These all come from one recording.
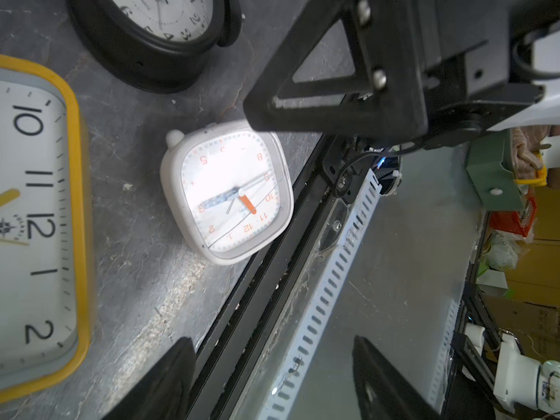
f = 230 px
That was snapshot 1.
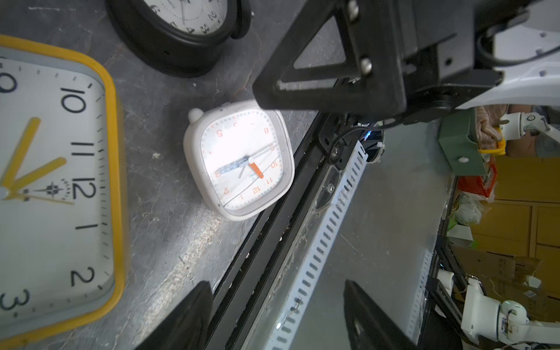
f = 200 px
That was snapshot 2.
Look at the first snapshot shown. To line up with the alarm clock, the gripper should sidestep left.
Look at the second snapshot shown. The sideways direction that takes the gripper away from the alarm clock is right.
